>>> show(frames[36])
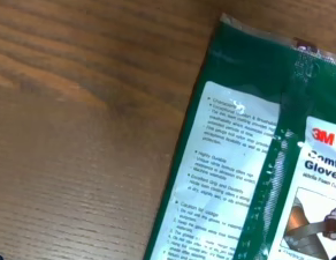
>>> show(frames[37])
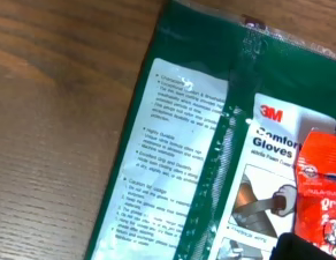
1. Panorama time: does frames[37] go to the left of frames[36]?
no
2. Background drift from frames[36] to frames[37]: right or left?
left
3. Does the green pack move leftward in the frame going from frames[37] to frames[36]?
no
